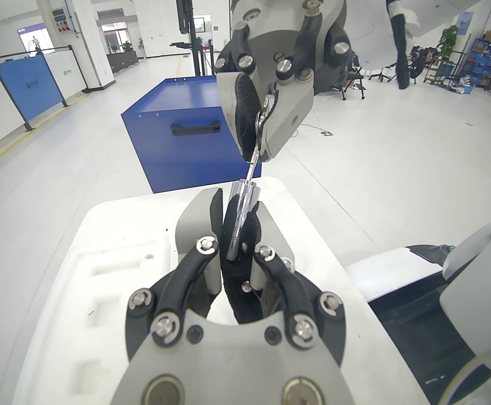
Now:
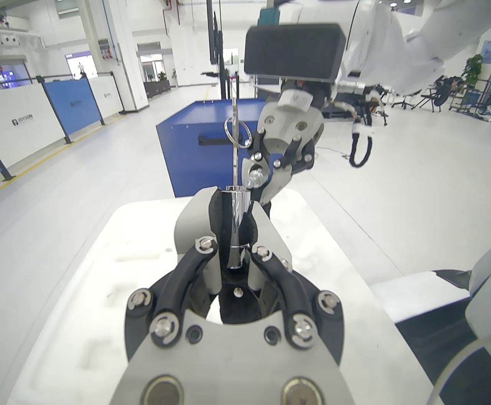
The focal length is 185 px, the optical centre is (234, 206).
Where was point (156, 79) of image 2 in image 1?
[121, 50]
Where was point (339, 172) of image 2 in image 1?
[318, 149]
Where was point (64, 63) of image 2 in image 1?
[17, 39]
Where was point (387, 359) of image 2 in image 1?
[368, 347]
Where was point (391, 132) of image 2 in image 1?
[368, 106]
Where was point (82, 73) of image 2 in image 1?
[37, 49]
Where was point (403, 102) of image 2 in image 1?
[380, 75]
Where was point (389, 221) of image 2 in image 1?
[366, 197]
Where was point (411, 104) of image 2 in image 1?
[387, 77]
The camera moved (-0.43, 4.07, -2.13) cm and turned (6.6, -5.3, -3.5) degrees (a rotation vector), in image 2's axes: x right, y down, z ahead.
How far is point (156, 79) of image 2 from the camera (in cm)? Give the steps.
Match in image 1: (121, 50)
Lens distortion: too large to triangulate
Depth ≈ 611.9 cm
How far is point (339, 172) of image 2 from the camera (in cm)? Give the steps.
Match in image 1: (318, 149)
Lens distortion: small
Corrected for the turn = (318, 149) rotated by (-6.6, 5.3, 3.5) degrees = (340, 175)
Disparity in y = 175 − 172 = 3 px, too small to triangulate
Depth ≈ 203.7 cm
